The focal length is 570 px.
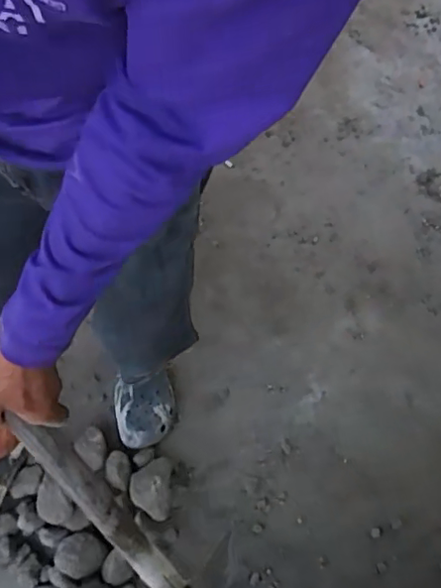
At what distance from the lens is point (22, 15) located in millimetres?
296

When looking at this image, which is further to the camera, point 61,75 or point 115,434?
point 115,434

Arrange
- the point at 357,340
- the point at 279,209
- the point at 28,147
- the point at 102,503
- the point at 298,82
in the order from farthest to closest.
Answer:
the point at 279,209
the point at 357,340
the point at 102,503
the point at 28,147
the point at 298,82

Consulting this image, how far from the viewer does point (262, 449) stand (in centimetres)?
115.7

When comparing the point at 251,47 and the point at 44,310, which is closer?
the point at 251,47

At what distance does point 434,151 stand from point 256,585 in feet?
4.10

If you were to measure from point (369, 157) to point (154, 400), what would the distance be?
945 mm

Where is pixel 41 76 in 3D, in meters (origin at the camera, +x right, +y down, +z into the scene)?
(-0.129, -0.156, 0.404)

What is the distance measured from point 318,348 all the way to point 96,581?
641 millimetres

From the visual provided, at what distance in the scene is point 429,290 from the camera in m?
1.38

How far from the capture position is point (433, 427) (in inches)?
46.95

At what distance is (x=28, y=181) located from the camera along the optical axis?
0.54 meters

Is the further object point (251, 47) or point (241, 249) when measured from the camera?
point (241, 249)

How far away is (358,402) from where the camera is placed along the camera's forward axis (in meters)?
1.21

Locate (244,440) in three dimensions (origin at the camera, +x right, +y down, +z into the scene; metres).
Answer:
(0.048, 0.300, 1.167)

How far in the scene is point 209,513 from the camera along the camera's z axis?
3.577 ft

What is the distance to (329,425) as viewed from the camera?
3.853 ft

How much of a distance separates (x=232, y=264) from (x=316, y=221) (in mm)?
266

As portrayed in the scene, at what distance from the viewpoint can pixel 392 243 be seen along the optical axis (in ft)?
4.75

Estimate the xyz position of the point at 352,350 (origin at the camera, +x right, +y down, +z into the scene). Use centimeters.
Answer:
(29.5, 12.6, 127.7)

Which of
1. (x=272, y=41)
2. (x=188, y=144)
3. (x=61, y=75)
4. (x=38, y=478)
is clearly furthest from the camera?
(x=38, y=478)

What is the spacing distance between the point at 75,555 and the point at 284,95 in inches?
37.08

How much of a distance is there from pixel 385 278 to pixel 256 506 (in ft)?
2.06
